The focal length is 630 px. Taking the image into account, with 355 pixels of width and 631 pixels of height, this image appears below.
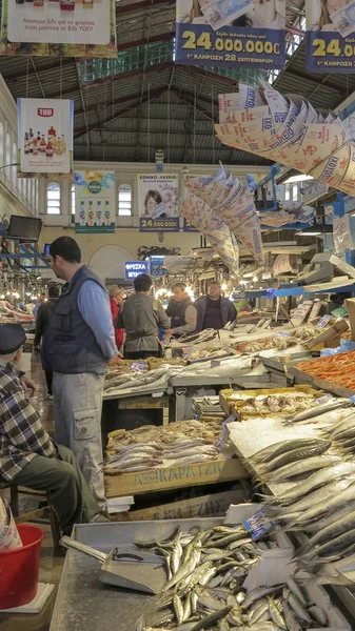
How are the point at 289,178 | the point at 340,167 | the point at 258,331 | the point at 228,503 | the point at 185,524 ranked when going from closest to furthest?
the point at 185,524 → the point at 228,503 → the point at 340,167 → the point at 258,331 → the point at 289,178

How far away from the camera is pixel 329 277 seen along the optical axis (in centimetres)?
692

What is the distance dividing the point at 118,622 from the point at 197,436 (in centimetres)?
214

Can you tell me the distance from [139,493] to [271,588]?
1560mm

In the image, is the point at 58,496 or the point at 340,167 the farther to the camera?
the point at 340,167

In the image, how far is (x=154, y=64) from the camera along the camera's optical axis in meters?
26.1

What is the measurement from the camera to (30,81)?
72.9 ft

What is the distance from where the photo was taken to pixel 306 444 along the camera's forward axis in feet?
10.5

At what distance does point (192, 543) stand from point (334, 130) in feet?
15.3

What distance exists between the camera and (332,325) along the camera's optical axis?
6688mm

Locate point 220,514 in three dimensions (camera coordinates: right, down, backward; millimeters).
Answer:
(262, 1213, -3832)

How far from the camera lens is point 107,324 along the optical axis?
4.68 meters

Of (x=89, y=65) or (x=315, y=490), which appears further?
(x=89, y=65)

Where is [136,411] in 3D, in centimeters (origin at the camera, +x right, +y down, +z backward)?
(-44, 104, -680)

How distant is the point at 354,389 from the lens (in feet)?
14.5

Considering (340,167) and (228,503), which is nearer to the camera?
(228,503)

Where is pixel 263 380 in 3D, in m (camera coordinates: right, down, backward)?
(0.89, 0.67, -6.53)

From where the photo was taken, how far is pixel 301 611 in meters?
2.15

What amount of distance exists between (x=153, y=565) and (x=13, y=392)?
151 cm

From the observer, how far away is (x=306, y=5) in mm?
8195

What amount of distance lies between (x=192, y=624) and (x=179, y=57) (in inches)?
275

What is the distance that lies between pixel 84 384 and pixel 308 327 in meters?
3.58

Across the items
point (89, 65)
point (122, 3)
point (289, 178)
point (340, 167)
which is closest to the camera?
point (340, 167)
